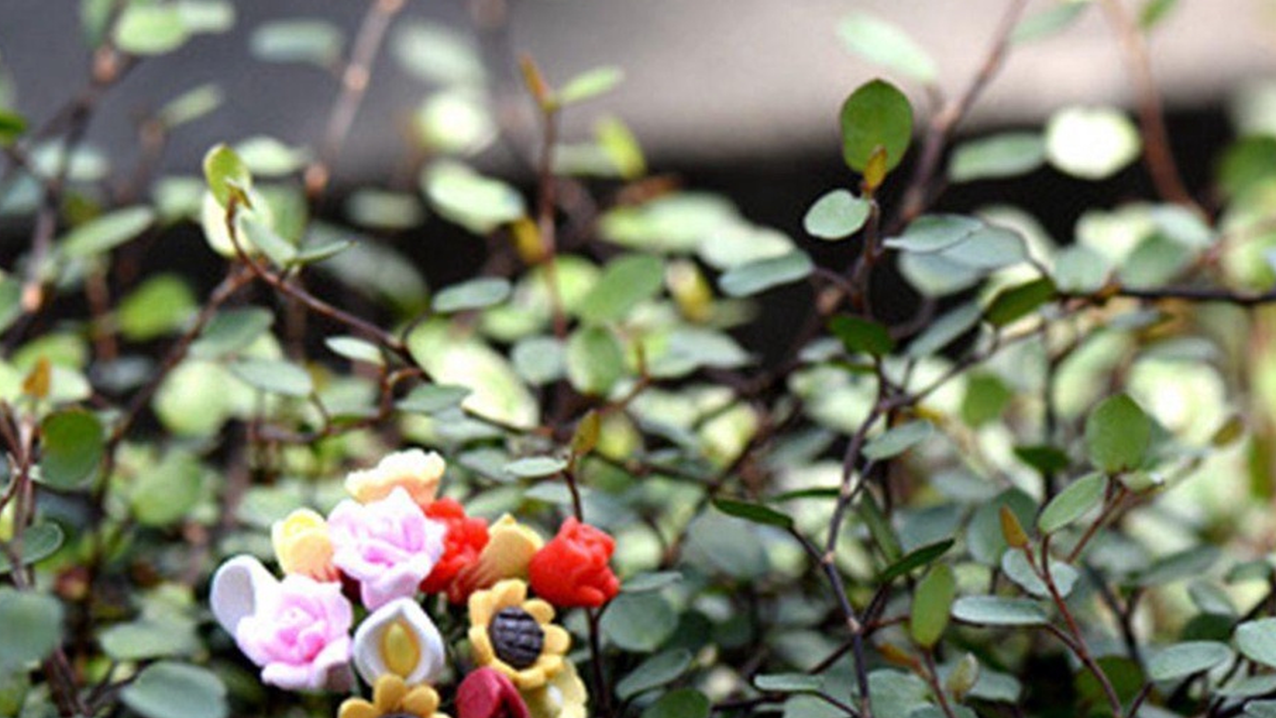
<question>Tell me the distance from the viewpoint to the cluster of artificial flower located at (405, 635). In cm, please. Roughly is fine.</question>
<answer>approximately 32 cm</answer>
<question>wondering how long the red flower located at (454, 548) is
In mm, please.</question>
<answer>approximately 10 mm</answer>
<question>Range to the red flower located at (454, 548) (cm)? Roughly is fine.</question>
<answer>approximately 33 cm</answer>
